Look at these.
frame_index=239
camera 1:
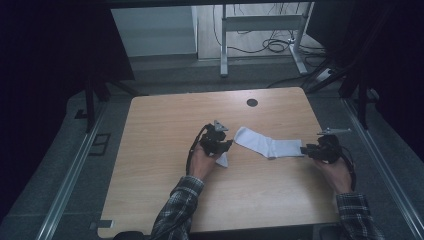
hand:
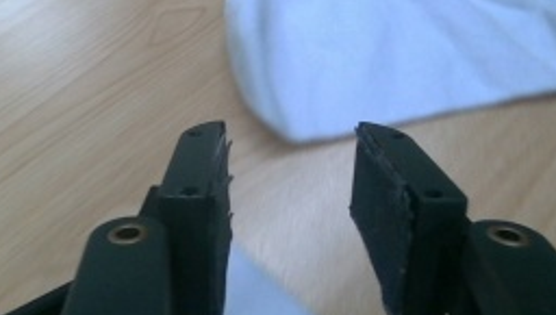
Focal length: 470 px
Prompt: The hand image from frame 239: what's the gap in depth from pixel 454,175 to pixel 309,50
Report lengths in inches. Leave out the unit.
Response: 1.1

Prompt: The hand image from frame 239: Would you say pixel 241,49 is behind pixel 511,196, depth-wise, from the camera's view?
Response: Yes

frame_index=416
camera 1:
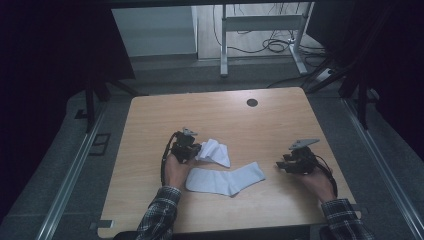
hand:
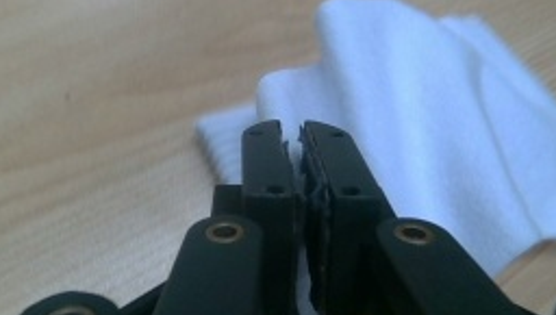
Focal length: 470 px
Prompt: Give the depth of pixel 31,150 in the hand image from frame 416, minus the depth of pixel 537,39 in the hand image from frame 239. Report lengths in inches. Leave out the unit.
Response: -2.8

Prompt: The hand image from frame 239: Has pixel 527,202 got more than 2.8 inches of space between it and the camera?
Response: Yes

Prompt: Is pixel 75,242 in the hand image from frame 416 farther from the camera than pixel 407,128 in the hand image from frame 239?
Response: No

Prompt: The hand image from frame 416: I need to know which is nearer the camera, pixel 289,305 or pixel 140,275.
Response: pixel 289,305

